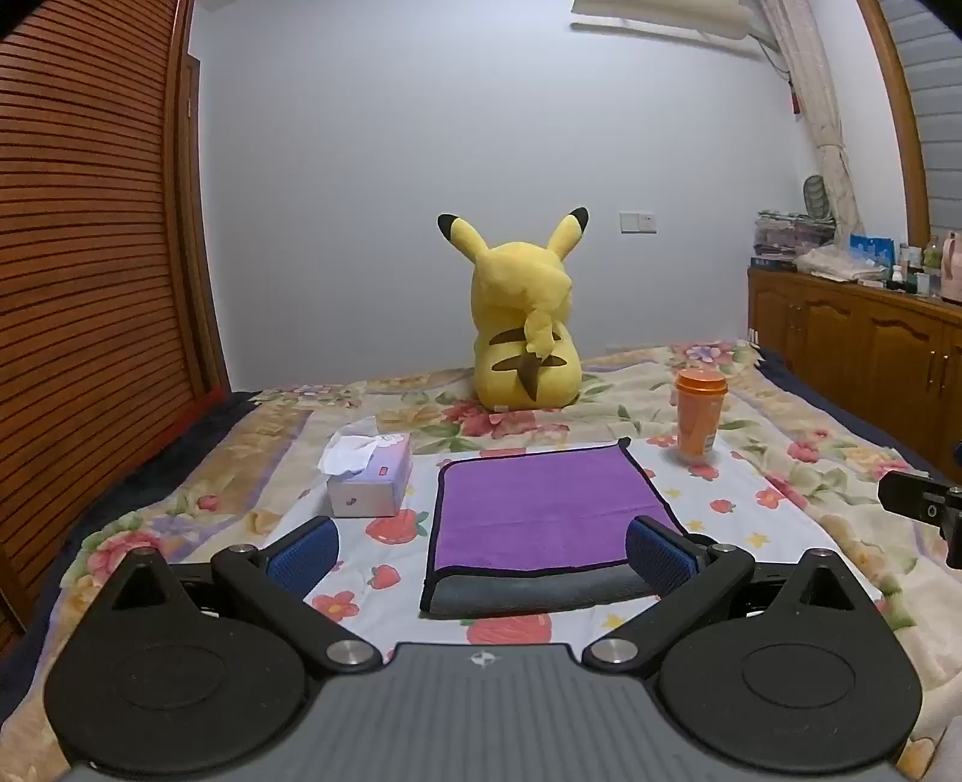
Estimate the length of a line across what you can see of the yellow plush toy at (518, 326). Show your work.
Real size ≈ 36.0 cm
Opposite edges: (514, 242), (522, 408)
Size in pixels = √((522 - 514)² + (408 - 242)²) = 166 px
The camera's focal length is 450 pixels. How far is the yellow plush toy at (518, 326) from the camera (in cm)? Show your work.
Distance from the camera = focal length · real size / size in pixels = 450 · 36.0 / 166 = 97.6 cm
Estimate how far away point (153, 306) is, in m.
0.756
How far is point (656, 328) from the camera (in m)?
1.960
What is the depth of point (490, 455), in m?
0.728
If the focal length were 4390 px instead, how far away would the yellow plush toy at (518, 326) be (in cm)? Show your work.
Distance from the camera = focal length · real size / size in pixels = 4390 · 36.0 / 166 = 952.0 cm
